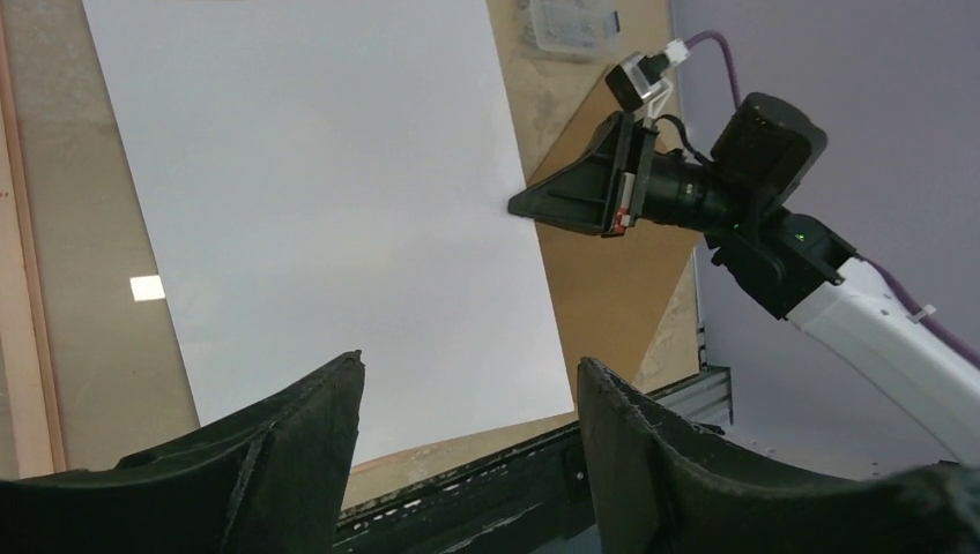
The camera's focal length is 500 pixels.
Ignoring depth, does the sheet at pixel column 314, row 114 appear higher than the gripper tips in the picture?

yes

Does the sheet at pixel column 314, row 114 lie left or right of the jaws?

left

